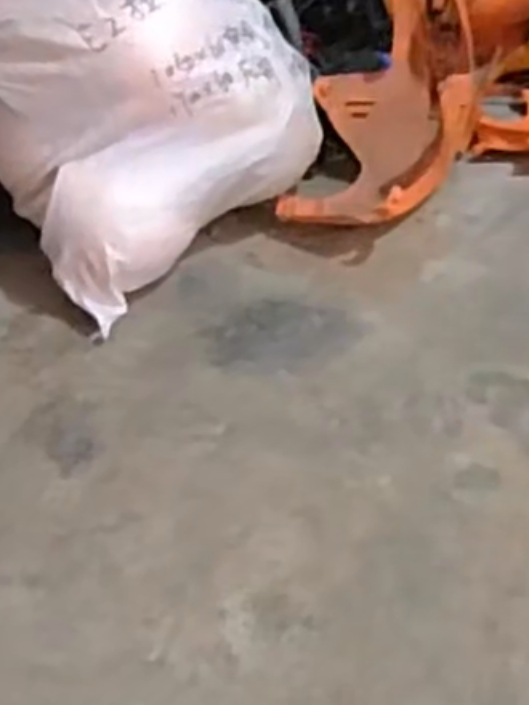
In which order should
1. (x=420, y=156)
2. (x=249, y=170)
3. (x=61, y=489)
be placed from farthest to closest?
(x=420, y=156) > (x=249, y=170) > (x=61, y=489)

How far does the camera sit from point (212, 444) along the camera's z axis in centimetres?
139.9

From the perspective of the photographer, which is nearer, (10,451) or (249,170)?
(10,451)

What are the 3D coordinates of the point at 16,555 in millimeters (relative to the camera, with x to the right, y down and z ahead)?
(-293, 239, 1322)

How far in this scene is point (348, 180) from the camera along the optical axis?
1746 mm

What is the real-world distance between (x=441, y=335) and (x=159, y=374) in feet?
1.288

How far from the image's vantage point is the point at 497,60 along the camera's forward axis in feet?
5.996

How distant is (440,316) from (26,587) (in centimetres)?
65.9

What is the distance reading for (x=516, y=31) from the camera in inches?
71.74

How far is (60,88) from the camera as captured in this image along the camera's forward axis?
4.693ft

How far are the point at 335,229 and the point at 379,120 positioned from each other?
8.02 inches

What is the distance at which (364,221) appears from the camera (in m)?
1.659

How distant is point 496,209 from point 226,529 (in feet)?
2.341

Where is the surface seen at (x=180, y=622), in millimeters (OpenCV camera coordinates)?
(-92, 295, 1218)

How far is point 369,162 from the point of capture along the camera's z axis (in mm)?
1752

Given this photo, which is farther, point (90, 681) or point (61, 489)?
point (61, 489)

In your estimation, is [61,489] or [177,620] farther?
[61,489]

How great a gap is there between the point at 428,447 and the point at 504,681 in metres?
0.331

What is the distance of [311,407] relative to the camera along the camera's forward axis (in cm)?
144.5

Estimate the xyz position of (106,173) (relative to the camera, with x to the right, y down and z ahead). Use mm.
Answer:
(-214, -244, 1485)

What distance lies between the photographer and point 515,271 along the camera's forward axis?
62.97 inches

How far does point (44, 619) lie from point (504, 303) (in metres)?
0.751

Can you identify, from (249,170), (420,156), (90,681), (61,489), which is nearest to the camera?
(90,681)
